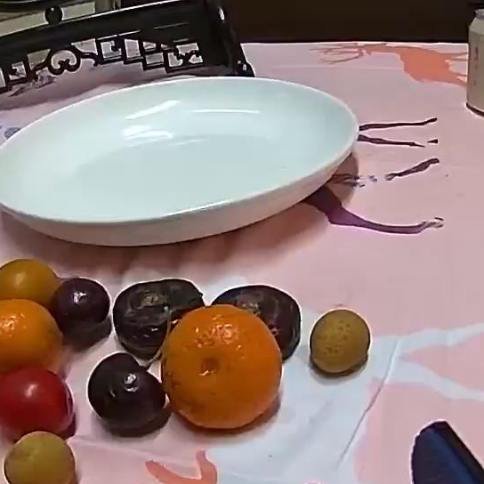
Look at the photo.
I'd like to know the distance between the white plate near [173, 160] and the dark plum near [124, 393]. No need to be exact. Write numbers in words. Answer: Twenty-four centimetres.
Could you tell me the width of the dark plum near [124, 393]? No need to be exact. Write numbers in words. Answer: Three centimetres.
Give the depth of the white plate near [173, 160] relative to the camera. No need to be exact. Write numbers in words. Answer: Forty centimetres.
